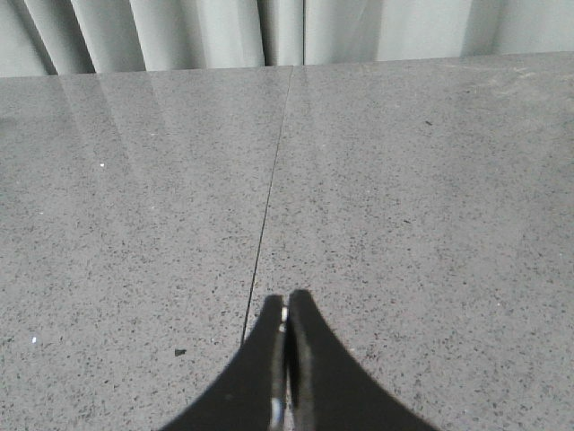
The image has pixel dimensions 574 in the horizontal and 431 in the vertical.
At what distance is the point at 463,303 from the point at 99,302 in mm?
265

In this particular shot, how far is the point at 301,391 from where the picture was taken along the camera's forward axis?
80 mm

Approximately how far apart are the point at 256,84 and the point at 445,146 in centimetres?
28.7

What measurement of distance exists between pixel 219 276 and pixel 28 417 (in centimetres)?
14.8

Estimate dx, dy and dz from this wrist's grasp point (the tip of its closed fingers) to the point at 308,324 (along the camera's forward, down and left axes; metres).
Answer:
(-0.022, -0.006, -0.002)

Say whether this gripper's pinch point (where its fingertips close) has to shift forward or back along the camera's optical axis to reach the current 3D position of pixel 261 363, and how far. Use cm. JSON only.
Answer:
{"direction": "back", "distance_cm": 3.6}

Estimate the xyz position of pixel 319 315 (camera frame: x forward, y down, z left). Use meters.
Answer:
(0.097, 0.024, -0.008)

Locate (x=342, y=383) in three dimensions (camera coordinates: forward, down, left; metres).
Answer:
(0.073, 0.029, -0.010)

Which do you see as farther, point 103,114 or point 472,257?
point 103,114

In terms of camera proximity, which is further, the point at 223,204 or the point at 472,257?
the point at 223,204

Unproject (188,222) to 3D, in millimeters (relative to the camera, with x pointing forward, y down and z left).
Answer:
(400, 16, 86)

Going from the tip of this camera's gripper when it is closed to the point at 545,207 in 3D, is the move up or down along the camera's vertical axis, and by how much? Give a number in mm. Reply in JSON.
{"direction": "up", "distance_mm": 30}

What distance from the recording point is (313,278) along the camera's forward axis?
33.6 cm

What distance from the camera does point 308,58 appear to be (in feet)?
2.178

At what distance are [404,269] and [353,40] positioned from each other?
434 mm

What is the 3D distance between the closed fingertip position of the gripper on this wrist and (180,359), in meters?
0.201

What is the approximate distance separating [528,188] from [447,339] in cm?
19.0

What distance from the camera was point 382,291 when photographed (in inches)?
12.65

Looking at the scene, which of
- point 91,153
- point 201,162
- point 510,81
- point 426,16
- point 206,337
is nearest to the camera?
point 206,337

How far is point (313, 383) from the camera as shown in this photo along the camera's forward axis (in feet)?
0.243

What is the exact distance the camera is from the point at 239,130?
1.729 ft

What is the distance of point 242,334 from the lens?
11.91 inches

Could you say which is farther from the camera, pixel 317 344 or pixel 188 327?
pixel 188 327

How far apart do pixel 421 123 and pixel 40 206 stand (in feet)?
1.354

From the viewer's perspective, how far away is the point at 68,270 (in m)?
0.364

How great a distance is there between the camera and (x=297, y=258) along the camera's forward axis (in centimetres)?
35.4

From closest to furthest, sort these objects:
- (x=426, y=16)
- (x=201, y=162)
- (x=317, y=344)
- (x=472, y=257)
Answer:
(x=317, y=344)
(x=472, y=257)
(x=201, y=162)
(x=426, y=16)
